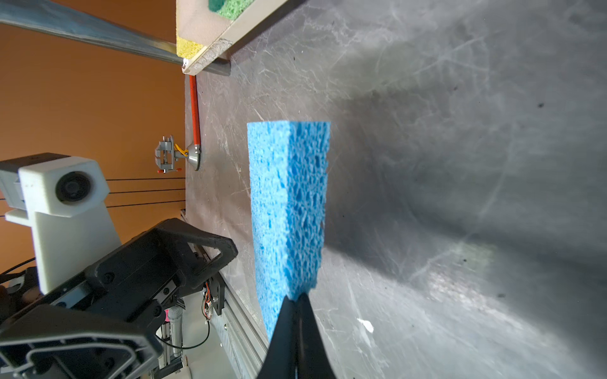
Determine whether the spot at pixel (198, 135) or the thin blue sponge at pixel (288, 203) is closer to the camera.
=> Should be the thin blue sponge at pixel (288, 203).
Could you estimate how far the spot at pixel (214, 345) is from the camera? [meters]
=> Maybe 0.484m.
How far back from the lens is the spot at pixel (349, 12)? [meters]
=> It's roughly 0.163m from the lens.
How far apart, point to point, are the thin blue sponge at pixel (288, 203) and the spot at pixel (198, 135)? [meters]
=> I get 0.492m.
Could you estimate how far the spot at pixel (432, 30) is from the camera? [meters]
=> The depth is 0.120m.
